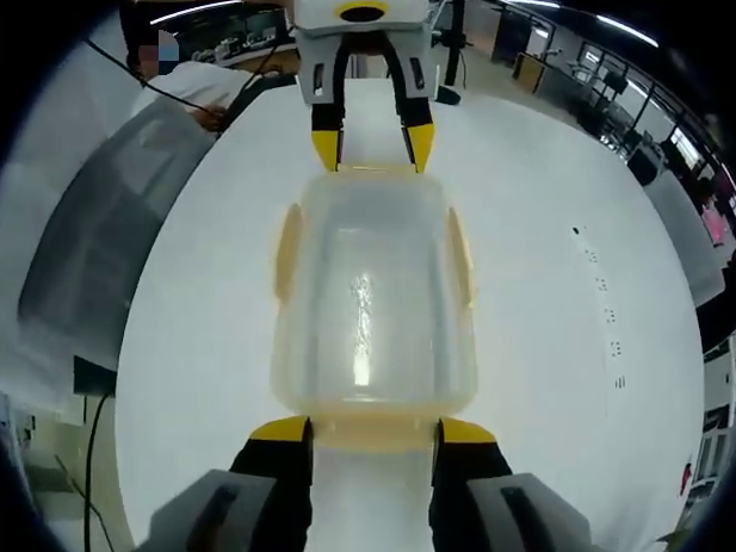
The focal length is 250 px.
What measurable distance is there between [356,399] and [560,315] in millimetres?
220

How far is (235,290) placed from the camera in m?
0.22

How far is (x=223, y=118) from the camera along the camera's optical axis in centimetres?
63.0

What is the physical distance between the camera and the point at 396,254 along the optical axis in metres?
0.22

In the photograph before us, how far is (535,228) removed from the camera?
0.847 feet

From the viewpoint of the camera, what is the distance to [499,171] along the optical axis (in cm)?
30.9

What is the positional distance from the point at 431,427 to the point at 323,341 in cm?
10.8

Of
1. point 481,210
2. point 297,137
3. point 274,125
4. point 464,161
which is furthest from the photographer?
point 274,125

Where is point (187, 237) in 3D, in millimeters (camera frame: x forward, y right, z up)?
(256, -227, 53)

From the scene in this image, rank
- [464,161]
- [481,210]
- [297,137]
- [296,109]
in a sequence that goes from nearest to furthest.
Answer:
[481,210], [464,161], [297,137], [296,109]

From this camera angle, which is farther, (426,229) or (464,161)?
(464,161)

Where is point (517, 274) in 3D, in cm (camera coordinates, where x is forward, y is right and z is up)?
(22.6, 15.3, 0.4)

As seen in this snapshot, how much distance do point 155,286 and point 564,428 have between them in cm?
47.1

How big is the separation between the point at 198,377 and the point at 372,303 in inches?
6.87

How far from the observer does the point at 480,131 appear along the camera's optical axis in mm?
367

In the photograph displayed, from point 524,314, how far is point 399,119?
361 mm

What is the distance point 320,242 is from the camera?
0.23 meters

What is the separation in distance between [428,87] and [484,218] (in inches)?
6.51

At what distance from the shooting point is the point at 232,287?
22.1cm

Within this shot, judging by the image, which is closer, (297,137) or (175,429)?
(175,429)

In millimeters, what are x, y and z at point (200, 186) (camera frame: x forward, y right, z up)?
(304, -252, 142)

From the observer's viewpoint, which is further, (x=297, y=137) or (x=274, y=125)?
(x=274, y=125)

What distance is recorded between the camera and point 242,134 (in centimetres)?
37.5
